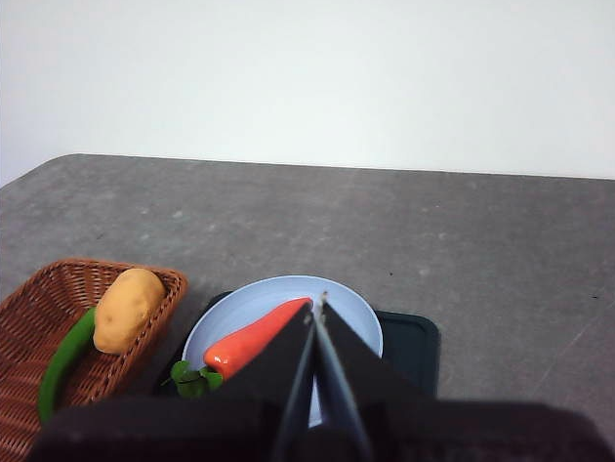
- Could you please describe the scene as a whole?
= A grey surface extends towards a plain white background. On the left is a brown woven basket containing a yellowish, rounded item and a long green item, while near the centre a pale plate bearing a red-orange item with green leaves rests over a dark tray. The dark fingers of a gripper reach into the view from the bottom edge.
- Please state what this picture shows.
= The picture shows a dark gripper above a grey surface on which a plate holding a red-orange vegetable-like item and a brown woven basket holding two further items have been placed.
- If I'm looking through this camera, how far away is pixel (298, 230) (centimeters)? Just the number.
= 65.4
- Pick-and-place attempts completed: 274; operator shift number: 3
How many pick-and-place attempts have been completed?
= A total of 274 pick-and-place attempts have been completed.
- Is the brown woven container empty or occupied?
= The brown woven container is occupied.
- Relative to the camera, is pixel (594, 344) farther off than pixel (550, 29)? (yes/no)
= No.
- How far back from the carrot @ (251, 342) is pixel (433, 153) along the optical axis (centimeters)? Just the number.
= 31.2
